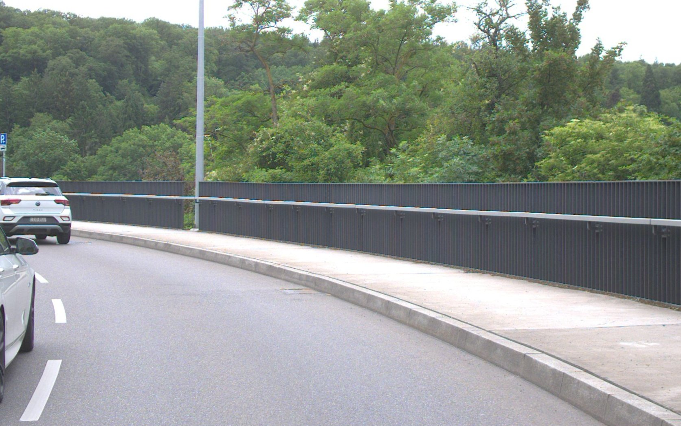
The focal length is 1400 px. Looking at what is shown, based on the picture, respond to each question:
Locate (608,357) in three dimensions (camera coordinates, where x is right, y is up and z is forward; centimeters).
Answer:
(204, -109, 1066)

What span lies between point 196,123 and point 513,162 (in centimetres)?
2151

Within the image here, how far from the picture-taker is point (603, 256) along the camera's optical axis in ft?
55.1

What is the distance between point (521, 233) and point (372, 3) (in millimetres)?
21197

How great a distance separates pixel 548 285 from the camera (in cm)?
1813

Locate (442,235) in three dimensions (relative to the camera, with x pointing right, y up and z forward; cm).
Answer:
(168, -36, 2293)

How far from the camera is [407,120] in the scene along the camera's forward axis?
40.6m

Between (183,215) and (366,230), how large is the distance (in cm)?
1295

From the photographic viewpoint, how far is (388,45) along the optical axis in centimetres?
4074

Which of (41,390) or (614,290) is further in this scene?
(614,290)

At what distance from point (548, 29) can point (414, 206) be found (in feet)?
17.4

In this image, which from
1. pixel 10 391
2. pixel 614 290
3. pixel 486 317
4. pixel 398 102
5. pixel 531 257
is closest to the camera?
pixel 10 391

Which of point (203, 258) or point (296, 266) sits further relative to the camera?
point (203, 258)

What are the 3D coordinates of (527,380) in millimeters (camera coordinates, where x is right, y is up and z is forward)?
(1426, -1271, 10664)

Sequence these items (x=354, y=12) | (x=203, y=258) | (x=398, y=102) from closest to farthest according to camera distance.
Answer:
1. (x=203, y=258)
2. (x=398, y=102)
3. (x=354, y=12)

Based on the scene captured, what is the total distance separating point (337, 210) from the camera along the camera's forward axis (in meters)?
28.3

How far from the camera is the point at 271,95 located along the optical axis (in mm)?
49598

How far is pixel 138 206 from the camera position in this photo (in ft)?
138

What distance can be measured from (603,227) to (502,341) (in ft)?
16.7

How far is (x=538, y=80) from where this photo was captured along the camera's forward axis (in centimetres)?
2956

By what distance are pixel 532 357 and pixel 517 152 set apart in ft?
50.3

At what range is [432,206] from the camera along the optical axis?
2346cm

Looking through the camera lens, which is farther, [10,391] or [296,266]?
[296,266]
